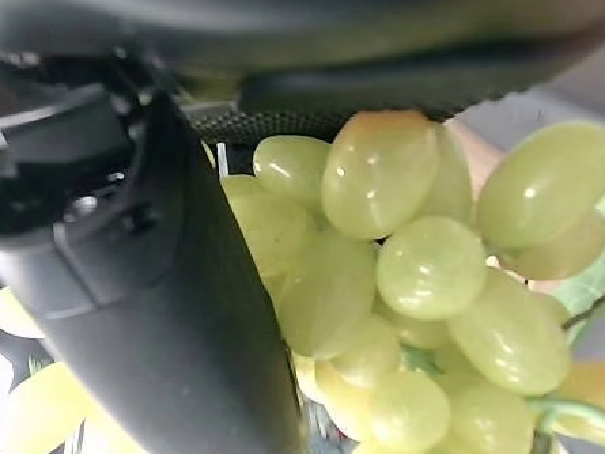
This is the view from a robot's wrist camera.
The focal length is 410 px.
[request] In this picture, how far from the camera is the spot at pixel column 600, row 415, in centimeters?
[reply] roughly 10 cm
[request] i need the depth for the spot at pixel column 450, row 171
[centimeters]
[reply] roughly 10 cm
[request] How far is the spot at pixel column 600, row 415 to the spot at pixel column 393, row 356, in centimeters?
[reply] roughly 5 cm
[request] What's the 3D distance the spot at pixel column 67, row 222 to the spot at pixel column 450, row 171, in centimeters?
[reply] roughly 8 cm
